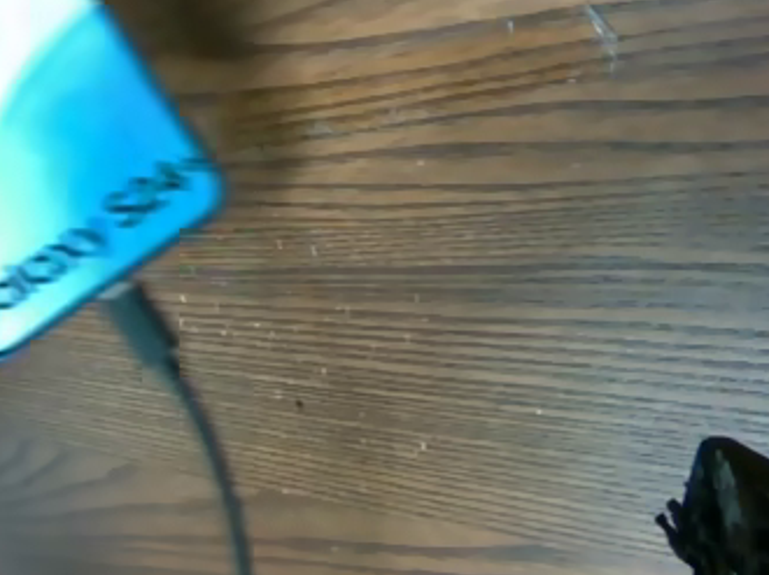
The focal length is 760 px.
1. offset fingertips→the phone located at [36, 175], gripper frame, all three axes
Answer in meters.
left by 0.07, then up by 0.00, then forward by 0.09
